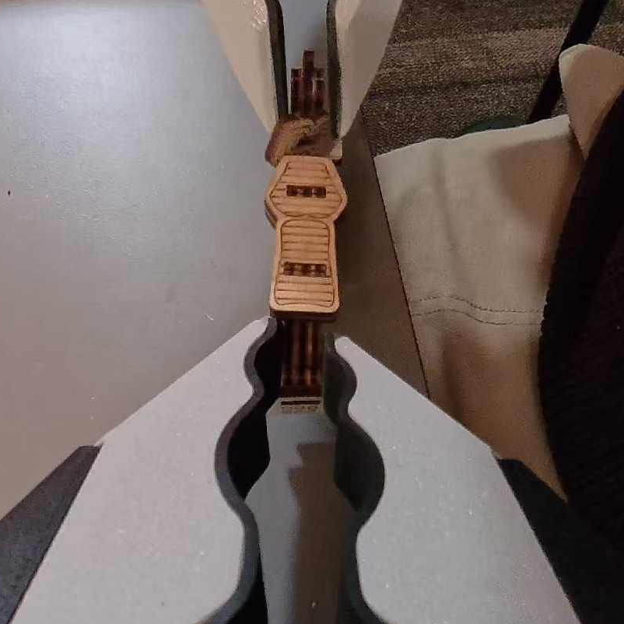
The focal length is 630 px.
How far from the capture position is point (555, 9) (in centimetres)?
131.0

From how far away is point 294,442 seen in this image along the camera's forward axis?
0.537 ft

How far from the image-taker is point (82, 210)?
195 mm

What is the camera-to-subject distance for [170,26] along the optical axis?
231 millimetres

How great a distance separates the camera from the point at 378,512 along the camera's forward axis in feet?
0.268

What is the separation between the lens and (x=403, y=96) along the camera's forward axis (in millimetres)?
1198

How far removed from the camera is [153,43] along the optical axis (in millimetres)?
228

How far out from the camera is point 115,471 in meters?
0.089

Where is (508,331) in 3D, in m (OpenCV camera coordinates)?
(0.083, 0.011, 0.266)

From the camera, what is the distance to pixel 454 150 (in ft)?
1.076
